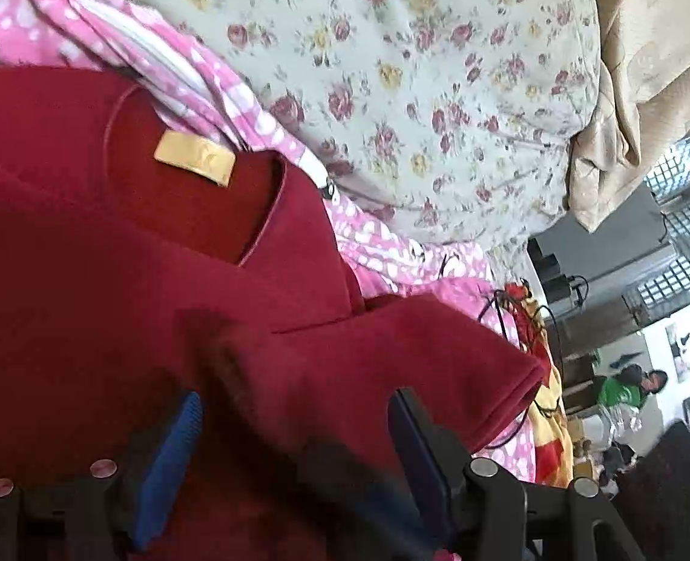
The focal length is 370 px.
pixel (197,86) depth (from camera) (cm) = 16.0
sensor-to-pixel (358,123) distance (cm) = 27.0
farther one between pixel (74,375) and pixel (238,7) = pixel (238,7)
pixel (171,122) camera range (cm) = 17.1
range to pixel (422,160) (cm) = 34.6
